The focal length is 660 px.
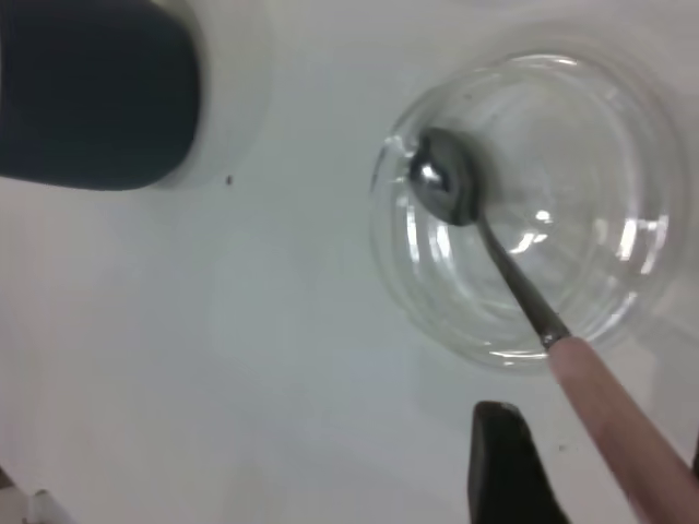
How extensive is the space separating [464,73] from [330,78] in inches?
2.50

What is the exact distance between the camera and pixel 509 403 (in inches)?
7.86

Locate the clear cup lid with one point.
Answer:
(536, 209)

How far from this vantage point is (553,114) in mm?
184

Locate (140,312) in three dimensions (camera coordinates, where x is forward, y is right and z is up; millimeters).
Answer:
(380, -116, -25)

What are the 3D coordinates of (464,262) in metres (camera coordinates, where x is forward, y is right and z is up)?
(0.208, 0.038, 0.002)

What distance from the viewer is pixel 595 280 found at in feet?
0.581

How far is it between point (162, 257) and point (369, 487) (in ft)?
0.580

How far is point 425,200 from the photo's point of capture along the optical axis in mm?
207

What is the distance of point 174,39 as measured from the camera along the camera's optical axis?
0.311 meters

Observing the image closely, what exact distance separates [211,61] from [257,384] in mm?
151

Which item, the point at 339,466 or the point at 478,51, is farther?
the point at 339,466

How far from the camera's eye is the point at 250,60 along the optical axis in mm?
289

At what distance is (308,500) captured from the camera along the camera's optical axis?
0.274 m

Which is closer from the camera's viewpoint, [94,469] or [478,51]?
[478,51]

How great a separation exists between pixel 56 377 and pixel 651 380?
1.417 feet

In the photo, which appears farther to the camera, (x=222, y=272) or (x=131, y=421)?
(x=131, y=421)

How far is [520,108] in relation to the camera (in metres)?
0.192
